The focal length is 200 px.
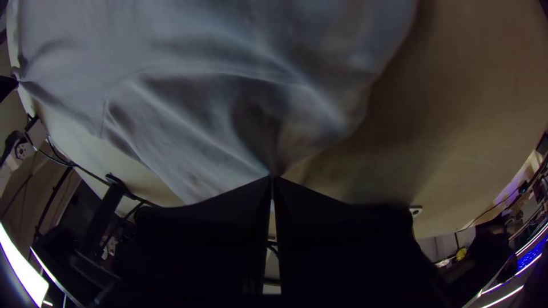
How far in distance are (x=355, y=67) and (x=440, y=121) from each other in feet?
0.252

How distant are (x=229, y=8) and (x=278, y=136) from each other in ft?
0.213

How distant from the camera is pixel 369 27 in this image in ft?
0.200

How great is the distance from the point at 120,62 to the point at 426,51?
16.8 cm

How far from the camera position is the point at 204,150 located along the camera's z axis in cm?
11.4

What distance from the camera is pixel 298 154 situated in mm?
106

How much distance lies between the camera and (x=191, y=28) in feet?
0.239

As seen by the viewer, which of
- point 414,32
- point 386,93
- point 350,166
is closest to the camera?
point 414,32

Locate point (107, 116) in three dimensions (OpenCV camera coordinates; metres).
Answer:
(-0.129, -0.011, 0.113)

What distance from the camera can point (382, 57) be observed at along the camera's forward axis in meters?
0.069

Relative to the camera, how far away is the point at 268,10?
0.065 meters

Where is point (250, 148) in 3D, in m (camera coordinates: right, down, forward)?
(-0.011, 0.009, 0.102)

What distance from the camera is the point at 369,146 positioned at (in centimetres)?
11.1

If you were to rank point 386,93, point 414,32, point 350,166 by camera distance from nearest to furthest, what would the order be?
1. point 414,32
2. point 386,93
3. point 350,166

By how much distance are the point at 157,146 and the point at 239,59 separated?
0.089 meters

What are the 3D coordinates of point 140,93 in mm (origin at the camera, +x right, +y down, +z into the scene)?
(-78, -22, 96)

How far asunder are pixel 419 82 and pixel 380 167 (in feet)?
0.218

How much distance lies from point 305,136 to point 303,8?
6.1 centimetres

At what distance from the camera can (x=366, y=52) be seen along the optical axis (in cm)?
6.8

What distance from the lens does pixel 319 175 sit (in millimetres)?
134

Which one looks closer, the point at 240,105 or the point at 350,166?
the point at 240,105

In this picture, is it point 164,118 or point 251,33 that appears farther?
point 164,118

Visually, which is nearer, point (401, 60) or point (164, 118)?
point (401, 60)
